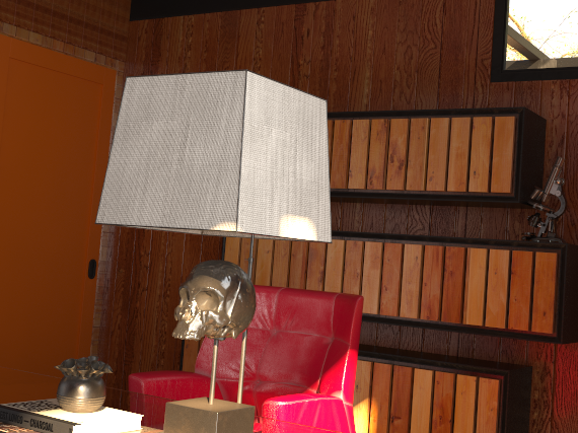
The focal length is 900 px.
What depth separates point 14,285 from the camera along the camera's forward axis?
4632mm

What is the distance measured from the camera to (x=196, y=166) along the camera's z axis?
1.52 metres

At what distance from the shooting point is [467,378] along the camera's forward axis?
3.64 metres

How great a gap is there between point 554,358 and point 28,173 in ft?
9.01

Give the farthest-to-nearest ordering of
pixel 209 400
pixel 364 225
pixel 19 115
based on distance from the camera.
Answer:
pixel 19 115 → pixel 364 225 → pixel 209 400

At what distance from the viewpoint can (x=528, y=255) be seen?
140 inches

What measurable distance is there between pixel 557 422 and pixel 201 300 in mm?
2566

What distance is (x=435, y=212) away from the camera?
4118 mm

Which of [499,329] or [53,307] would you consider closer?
[499,329]

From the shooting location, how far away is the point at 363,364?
12.8ft

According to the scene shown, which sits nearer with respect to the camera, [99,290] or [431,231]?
[431,231]

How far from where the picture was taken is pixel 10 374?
2796 millimetres

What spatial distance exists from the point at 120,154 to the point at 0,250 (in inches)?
124

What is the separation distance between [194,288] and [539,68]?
2736mm

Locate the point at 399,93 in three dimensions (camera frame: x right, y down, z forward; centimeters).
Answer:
(52, -58, 426)

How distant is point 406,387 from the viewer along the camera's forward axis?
3781 mm

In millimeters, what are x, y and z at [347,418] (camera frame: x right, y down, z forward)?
(185, 640, 2875)

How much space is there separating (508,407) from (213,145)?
2.45 metres

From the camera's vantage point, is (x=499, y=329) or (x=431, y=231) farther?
(x=431, y=231)

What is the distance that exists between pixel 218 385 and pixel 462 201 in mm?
1319

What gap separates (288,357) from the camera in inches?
126

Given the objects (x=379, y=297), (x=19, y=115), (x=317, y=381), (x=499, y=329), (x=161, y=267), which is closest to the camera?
(x=317, y=381)

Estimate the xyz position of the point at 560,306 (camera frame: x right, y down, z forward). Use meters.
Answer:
(1.05, 0.35, 3.50)
